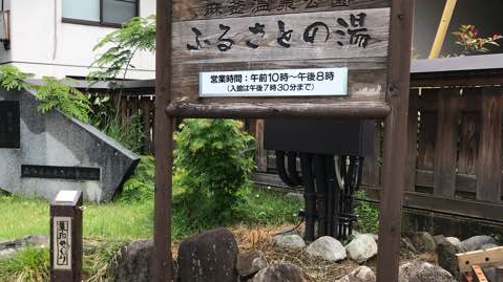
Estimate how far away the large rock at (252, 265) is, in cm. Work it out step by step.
Edge pixels: (236, 263), (267, 263)
Real size ≈ 25.9 cm
Apparent size = 267 - 236 = 31 px
Focal length ≈ 560 px
Distance from the camera = focal length · real size / apparent size = 560 · 25.9 / 31 = 467.9 cm
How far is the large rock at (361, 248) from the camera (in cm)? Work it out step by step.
Edge pixels: (345, 248), (378, 248)
Real size ≈ 29.6 cm
Apparent size = 378 - 345 = 33 px
Distance from the camera = focal length · real size / apparent size = 560 · 29.6 / 33 = 502.3 cm
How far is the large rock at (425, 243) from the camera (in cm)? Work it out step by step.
Edge pixels: (412, 242), (435, 242)
Real size ≈ 22.3 cm
Apparent size = 435 - 412 = 23 px
Distance from the camera = focal length · real size / apparent size = 560 · 22.3 / 23 = 543.0 cm
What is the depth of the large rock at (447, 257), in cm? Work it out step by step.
Edge pixels: (441, 237), (456, 277)
Real size ≈ 36.4 cm
Apparent size = √((456 - 441)² + (277 - 237)²) = 43 px
Distance from the camera = focal length · real size / apparent size = 560 · 36.4 / 43 = 474.0 cm
